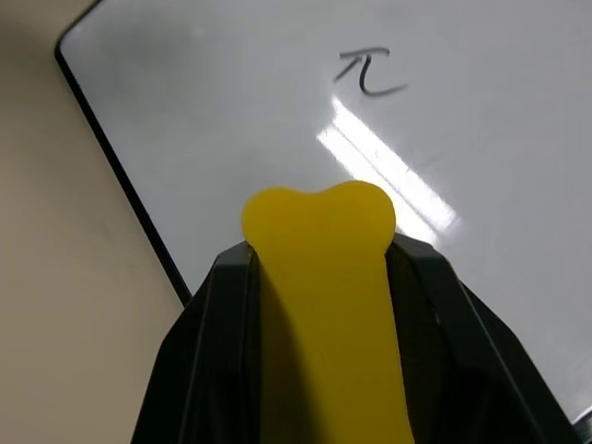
<question>Please tell me the depth of point (x=420, y=135) as seen from the camera. [inches] Number only.</question>
<answer>7.2</answer>
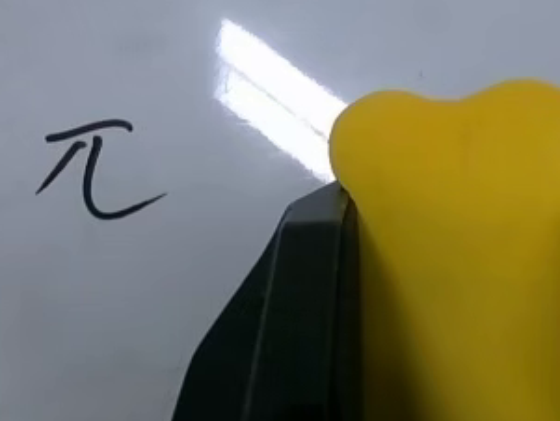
<question>Please tell me the depth of point (x=239, y=319) as seen from the camera. [inches] Number only.</question>
<answer>2.9</answer>
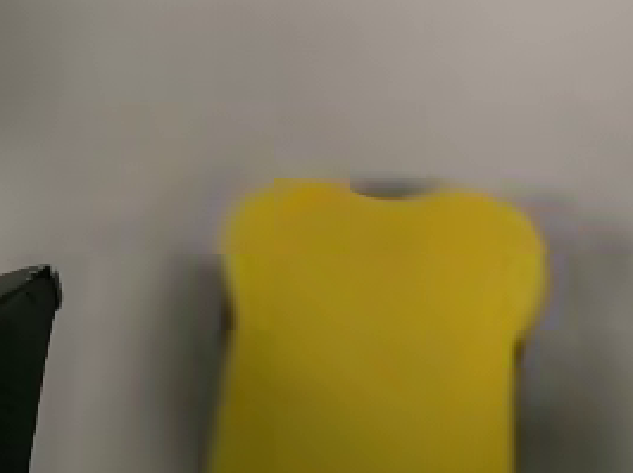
<question>Please tell me the depth of point (x=113, y=219) as seen from the camera. [inches] Number only.</question>
<answer>4.6</answer>
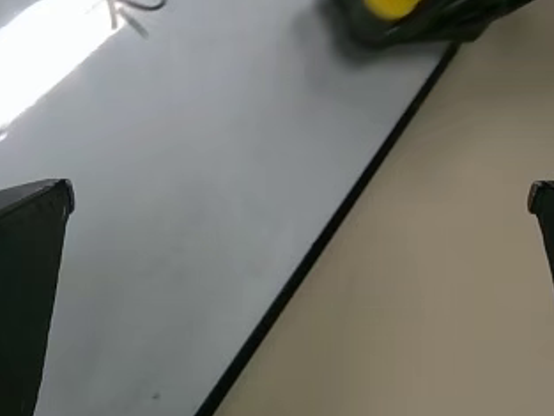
<question>Please tell me the depth of point (x=238, y=269) as seen from the camera. [inches] Number only.</question>
<answer>9.8</answer>
